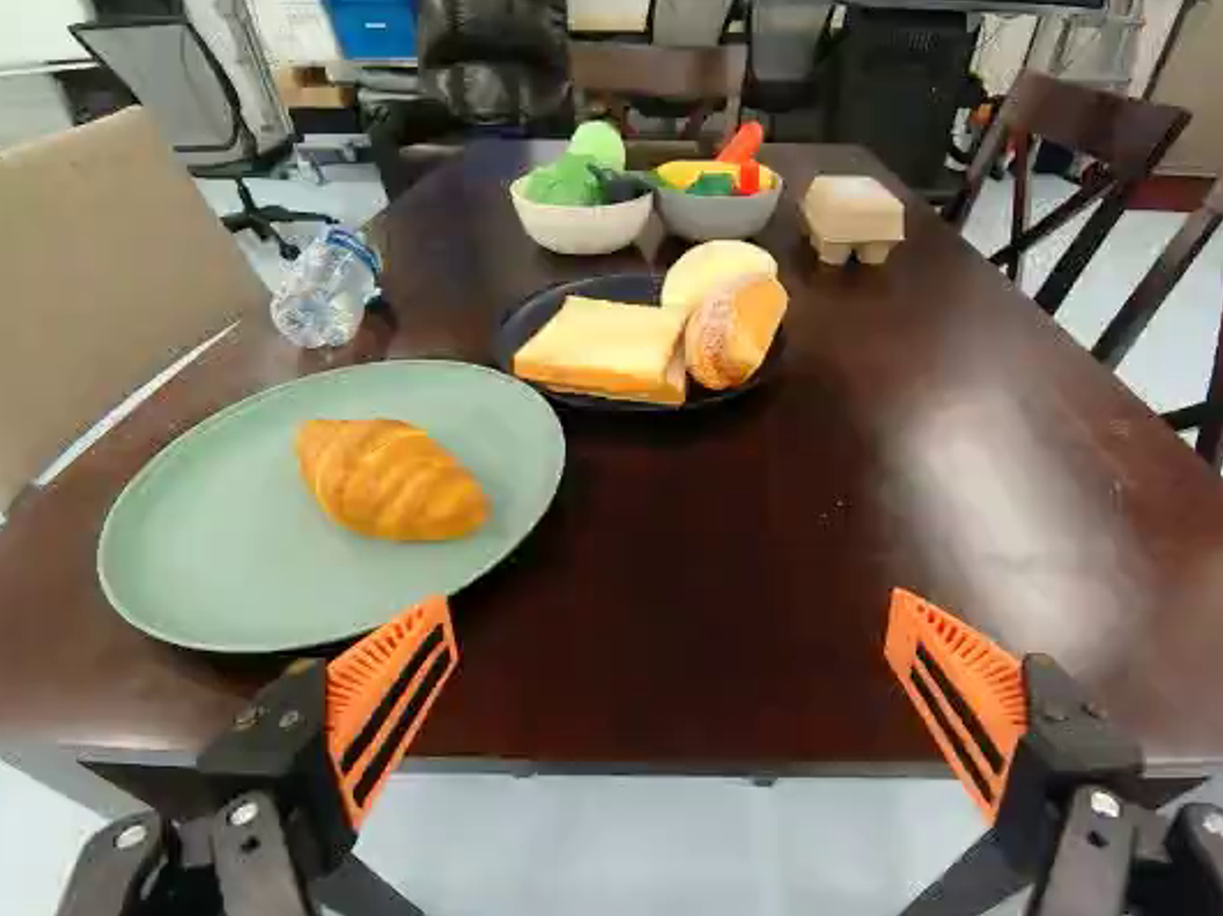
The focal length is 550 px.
[request] would the croissant be more than 3 centimeters across
True or false?
[reply] true
[request] Depth of the croissant from the viewer? Reply in plain English.
[reply] Roughly 29.7 centimeters.
[request] What's the z-distance of the green plate from the camera? Reply in plain English.
[reply] 30.5 centimeters, roughly.
[request] I need the length of the croissant. Reply in plain English.
[reply] 9.7 centimeters, roughly.
